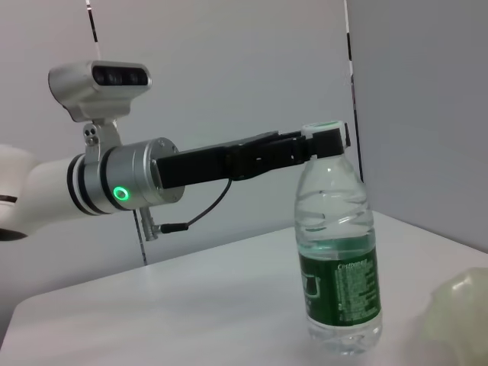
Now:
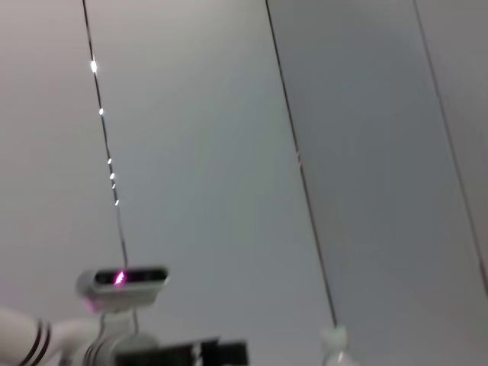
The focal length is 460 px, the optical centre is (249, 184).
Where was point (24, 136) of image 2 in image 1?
out of view
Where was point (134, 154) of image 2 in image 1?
out of view
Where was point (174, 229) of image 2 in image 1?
[162, 41]
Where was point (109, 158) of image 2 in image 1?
out of view
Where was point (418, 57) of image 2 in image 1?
out of view
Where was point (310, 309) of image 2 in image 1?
hidden
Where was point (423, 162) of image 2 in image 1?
out of view
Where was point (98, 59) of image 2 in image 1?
out of view
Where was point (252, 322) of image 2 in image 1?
hidden
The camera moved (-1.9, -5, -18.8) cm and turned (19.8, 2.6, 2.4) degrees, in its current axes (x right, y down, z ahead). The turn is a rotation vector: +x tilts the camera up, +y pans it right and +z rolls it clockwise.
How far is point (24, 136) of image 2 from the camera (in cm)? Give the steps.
Match in image 1: out of view, so can't triangulate
Depth ≈ 84.7 cm
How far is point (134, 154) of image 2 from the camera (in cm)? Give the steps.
Match in image 1: out of view, so can't triangulate
Depth ≈ 91.2 cm
